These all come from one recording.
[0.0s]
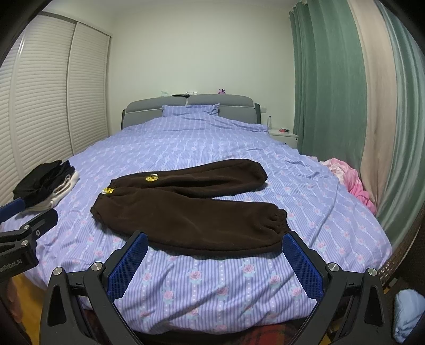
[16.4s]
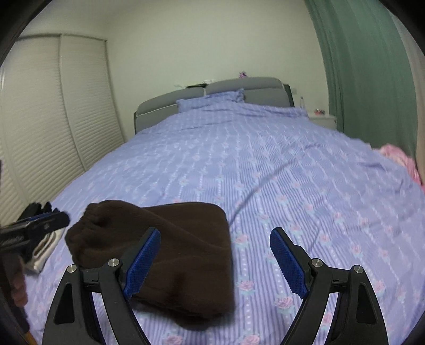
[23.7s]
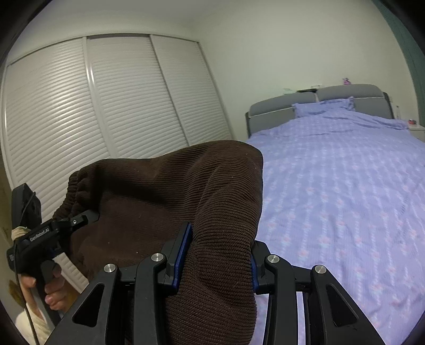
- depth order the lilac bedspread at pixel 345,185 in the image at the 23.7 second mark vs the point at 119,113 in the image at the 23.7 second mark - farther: The point at 119,113 in the image at the 23.7 second mark
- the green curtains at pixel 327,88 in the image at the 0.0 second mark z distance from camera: 44 inches
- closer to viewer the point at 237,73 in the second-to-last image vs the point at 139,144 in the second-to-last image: The point at 139,144 in the second-to-last image
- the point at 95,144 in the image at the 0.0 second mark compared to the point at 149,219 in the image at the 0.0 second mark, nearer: The point at 149,219 in the image at the 0.0 second mark
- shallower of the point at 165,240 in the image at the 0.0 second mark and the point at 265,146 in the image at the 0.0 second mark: The point at 165,240 in the image at the 0.0 second mark
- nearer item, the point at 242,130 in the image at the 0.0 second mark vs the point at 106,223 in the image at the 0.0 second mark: The point at 106,223 in the image at the 0.0 second mark
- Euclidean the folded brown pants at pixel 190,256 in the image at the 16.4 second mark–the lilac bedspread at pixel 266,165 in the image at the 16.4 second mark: 14 inches
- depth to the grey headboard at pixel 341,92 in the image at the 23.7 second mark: 42 inches
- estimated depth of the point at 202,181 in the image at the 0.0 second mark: 19 inches
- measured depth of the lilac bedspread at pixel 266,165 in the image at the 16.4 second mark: 18 inches
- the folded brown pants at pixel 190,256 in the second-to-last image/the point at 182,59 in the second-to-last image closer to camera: The folded brown pants at pixel 190,256 in the second-to-last image
